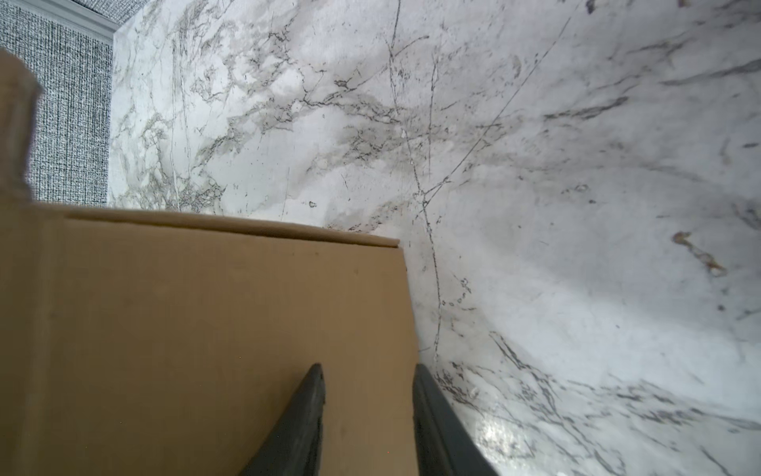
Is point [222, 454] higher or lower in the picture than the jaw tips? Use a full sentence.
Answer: Point [222, 454] is lower in the picture.
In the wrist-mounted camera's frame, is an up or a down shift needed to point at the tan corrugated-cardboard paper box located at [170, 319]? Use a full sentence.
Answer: Pointing the TCP at the tan corrugated-cardboard paper box means moving it in the image up.
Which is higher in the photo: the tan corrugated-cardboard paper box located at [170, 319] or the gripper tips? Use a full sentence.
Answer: In the photo, the tan corrugated-cardboard paper box located at [170, 319] appears higher than the gripper tips.
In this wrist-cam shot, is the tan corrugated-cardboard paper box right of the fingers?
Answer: no
